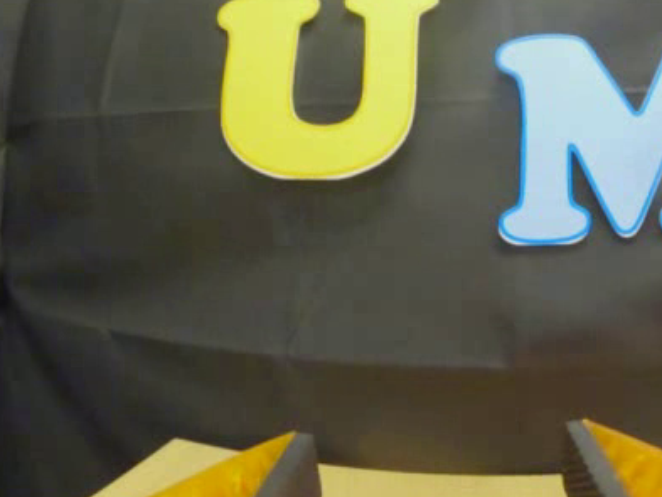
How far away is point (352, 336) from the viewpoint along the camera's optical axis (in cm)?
73.6

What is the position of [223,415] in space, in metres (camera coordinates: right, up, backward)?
(-0.178, -0.299, -0.808)

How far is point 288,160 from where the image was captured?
2.446 ft

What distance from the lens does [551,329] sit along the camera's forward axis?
2.152 feet

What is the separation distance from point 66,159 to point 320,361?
0.58 meters

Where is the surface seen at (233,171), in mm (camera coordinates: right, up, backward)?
(-146, 125, -775)

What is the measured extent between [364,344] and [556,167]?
0.37m

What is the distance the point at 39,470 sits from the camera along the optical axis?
94.7cm

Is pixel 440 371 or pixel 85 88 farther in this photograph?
pixel 85 88

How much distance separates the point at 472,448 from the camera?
700 millimetres

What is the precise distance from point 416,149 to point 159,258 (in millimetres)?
435

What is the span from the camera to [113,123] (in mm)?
828

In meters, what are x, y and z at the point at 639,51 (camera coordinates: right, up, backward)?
(0.408, 0.299, -0.591)

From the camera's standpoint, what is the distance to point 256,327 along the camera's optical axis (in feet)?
2.55

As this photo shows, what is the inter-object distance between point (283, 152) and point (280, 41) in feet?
0.63

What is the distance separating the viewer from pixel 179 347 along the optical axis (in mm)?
817

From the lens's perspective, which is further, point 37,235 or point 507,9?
point 37,235

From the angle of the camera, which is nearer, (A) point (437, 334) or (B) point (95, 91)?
(A) point (437, 334)

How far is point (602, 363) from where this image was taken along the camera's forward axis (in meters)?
0.64

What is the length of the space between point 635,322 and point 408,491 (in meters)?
0.40

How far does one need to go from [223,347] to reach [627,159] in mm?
649
